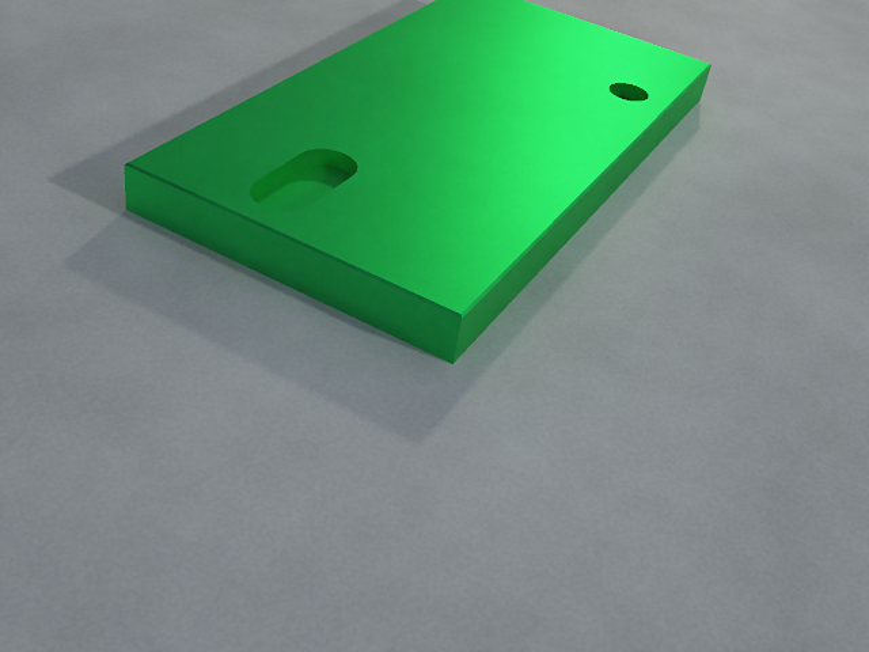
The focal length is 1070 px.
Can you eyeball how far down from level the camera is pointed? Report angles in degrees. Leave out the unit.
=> 37
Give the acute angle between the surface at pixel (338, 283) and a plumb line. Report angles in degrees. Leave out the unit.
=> 0
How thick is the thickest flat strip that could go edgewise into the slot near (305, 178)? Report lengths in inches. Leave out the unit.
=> 0.5
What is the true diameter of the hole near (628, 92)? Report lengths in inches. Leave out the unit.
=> 0.4
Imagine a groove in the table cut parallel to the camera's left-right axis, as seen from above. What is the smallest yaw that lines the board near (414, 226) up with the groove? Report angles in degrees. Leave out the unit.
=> 61
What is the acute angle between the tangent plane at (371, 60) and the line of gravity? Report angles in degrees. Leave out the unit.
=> 90
